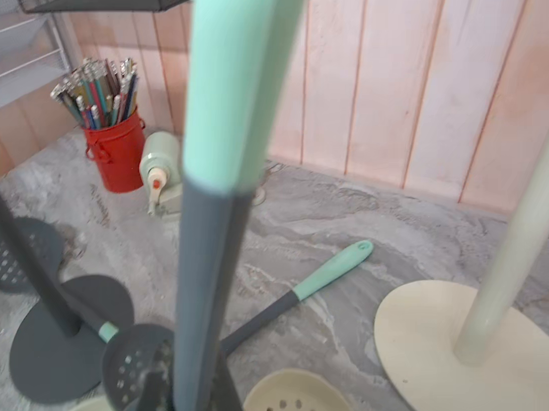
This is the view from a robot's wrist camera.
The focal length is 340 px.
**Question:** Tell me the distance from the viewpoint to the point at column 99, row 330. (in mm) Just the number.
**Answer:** 347

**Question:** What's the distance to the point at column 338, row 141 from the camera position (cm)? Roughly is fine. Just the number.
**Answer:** 54

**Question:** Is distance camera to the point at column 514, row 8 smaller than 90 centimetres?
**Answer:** yes

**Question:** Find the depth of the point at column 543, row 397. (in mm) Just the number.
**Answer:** 333

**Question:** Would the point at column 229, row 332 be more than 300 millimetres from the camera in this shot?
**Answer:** yes

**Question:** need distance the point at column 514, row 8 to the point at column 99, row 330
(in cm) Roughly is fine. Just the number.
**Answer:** 52

